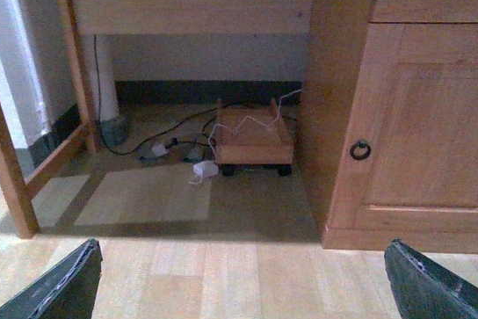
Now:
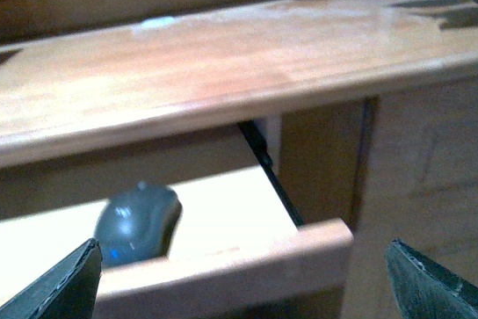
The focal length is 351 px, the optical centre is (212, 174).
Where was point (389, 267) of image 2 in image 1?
on the gripper
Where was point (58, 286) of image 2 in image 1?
on the gripper
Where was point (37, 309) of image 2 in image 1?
on the gripper
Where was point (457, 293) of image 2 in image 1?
on the gripper
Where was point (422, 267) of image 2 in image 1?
on the gripper
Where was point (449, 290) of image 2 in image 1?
on the gripper
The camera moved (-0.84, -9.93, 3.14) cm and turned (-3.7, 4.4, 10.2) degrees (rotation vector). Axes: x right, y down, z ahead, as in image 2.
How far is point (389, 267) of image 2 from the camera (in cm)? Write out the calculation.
Same point in image 1: it moves with the camera, so can't triangulate
Depth by eye ≈ 10.1 cm
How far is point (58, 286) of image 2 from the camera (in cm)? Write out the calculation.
Same point in image 1: it moves with the camera, so can't triangulate
Depth by eye ≈ 7.8 cm
